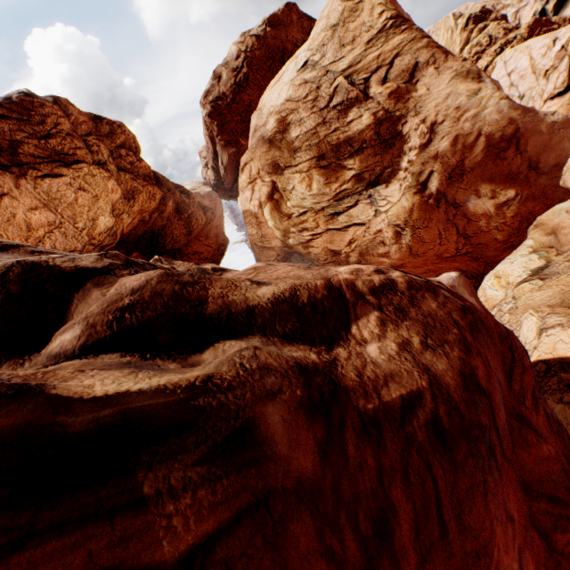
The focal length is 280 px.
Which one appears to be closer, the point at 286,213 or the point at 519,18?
the point at 286,213

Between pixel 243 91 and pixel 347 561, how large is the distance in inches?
2020

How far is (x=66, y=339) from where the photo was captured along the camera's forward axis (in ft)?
16.1

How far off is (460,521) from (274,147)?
89.6 feet

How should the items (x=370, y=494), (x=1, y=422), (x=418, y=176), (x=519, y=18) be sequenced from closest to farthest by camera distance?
(x=1, y=422)
(x=370, y=494)
(x=418, y=176)
(x=519, y=18)

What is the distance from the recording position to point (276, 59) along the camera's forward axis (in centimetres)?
4288

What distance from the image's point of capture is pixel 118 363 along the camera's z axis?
4.47 m

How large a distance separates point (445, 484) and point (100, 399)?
4.68 meters

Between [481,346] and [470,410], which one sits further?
[481,346]

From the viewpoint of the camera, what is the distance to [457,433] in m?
4.36

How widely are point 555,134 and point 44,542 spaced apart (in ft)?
93.7

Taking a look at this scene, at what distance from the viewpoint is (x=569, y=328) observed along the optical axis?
33.3 feet

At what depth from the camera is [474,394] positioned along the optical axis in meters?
4.81

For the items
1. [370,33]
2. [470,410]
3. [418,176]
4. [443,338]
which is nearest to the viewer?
[470,410]

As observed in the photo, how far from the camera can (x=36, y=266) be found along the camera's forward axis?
18.9 feet

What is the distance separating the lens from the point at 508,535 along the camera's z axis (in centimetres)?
459

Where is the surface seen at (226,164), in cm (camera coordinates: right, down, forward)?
(-931, -1927, 4550)

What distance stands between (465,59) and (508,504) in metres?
28.9

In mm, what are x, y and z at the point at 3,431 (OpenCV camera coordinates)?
(-2357, 1225, 2383)

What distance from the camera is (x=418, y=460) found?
13.3 ft

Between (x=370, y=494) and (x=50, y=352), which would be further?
(x=50, y=352)

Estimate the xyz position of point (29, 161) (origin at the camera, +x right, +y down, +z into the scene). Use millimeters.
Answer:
(-19375, -9366, 21641)

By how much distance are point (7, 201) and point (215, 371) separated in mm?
25634
